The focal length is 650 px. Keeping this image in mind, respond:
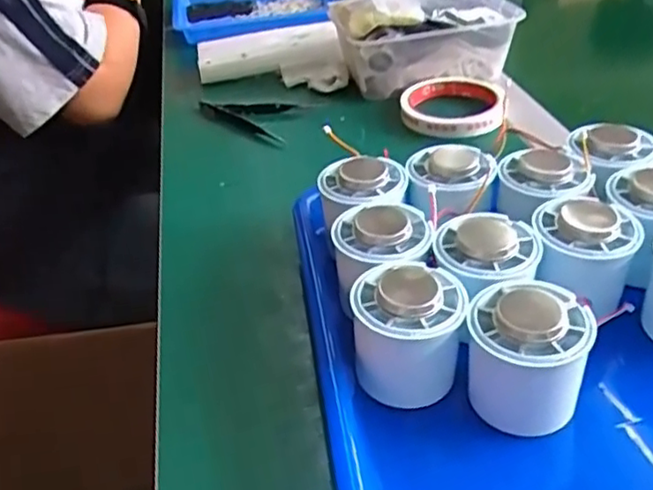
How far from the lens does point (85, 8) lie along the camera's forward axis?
27.36 inches

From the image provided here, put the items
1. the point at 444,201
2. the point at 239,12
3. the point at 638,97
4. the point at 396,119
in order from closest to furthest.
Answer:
the point at 444,201, the point at 396,119, the point at 239,12, the point at 638,97

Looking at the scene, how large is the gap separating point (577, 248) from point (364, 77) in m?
0.33

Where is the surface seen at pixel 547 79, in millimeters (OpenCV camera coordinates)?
(586, -438, 1715)

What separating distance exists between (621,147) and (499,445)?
207 millimetres

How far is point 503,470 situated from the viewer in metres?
0.29

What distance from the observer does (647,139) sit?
0.41 metres

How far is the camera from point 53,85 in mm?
634

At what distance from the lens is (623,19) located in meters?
1.54

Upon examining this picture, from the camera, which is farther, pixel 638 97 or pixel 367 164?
pixel 638 97

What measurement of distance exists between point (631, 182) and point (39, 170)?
605 mm

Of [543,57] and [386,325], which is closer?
[386,325]

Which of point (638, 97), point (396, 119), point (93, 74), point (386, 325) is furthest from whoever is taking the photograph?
point (638, 97)

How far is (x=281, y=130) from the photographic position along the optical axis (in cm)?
60.5

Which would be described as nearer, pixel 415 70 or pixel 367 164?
pixel 367 164

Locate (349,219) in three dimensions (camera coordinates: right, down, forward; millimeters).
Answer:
(13, -15, 365)

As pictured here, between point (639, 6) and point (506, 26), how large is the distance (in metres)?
1.15

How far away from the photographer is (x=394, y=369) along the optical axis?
0.30 meters

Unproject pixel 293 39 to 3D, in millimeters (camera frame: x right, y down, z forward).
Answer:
(-34, -214, 672)

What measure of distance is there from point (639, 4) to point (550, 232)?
4.688ft

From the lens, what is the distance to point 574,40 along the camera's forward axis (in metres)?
1.57

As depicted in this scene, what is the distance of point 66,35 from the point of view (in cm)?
65.3

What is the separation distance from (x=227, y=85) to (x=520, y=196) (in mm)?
398
